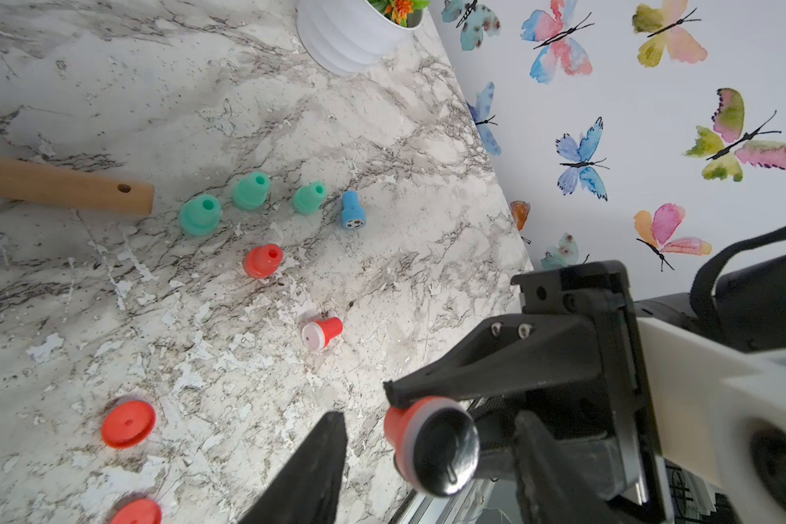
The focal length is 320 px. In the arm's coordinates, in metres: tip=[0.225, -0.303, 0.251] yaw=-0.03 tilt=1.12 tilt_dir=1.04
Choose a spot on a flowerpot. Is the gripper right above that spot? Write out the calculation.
Flowerpot: at (346, 32)
Going straight down, the gripper lands at: (405, 422)
Gap right in the image ≈ 0.023 m, after correcting for the viewing angle (in raw pixels, the point is left of the landing spot)
Gap up in the image ≈ 0.352 m
Image right, in the arm's axes = (cos(yaw), sin(yaw)) = (cos(-0.03), sin(-0.03)) = (1.000, -0.030)
Image up, in the arm's axes = (-sin(yaw), cos(yaw)) = (0.030, 1.000)
Move = gap right × image right + gap up × image up = 0.023 × (1.000, -0.030) + 0.352 × (0.030, 1.000) = (0.034, 0.351) m
Goal = tip + move = (0.225, -0.303) + (0.034, 0.351) = (0.259, 0.048) m
Distance to move = √(0.034² + 0.351²) = 0.353 m
Lined up (within 0.02 m)? 0.353 ≥ 0.02, so no
